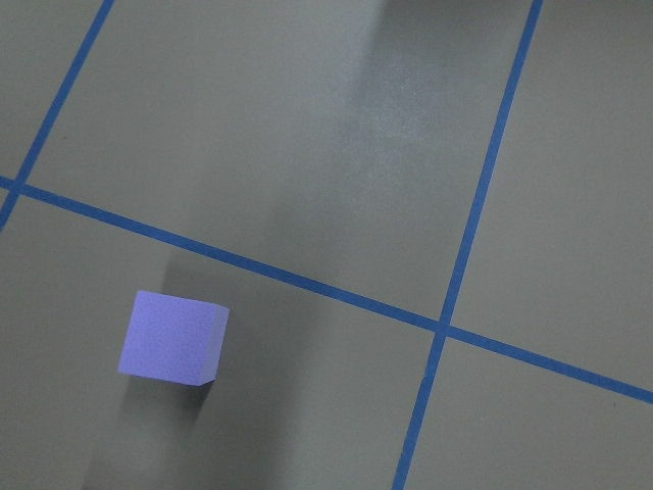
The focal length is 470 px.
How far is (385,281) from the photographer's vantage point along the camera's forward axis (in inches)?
16.85

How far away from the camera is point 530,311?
1.410 ft

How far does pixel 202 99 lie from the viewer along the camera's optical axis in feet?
1.475

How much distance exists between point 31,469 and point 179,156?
0.292m

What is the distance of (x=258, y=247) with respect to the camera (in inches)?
16.84

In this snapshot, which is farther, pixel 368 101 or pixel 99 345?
pixel 368 101

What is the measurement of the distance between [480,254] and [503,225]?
0.122ft

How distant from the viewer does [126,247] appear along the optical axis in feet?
1.384

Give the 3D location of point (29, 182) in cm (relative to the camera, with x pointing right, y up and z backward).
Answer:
(-27.2, 5.6, -42.8)

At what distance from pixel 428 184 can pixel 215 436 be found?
0.294 m

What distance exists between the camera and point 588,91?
1.545 feet

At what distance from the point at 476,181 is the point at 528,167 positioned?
0.173 feet

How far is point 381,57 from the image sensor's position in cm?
46.6

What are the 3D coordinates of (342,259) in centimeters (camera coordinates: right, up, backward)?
(1.4, -1.5, -43.0)

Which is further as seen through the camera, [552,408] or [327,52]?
[327,52]

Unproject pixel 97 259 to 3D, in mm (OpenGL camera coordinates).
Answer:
(-204, -15, -419)

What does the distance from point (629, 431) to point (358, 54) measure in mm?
428

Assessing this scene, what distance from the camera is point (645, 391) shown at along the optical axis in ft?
1.386

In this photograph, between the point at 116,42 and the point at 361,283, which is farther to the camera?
the point at 116,42

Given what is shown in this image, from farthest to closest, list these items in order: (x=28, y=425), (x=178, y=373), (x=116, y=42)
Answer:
(x=116, y=42)
(x=28, y=425)
(x=178, y=373)

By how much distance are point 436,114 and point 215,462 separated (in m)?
0.374

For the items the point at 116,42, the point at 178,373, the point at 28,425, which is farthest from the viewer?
the point at 116,42

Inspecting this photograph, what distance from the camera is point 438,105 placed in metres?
0.460
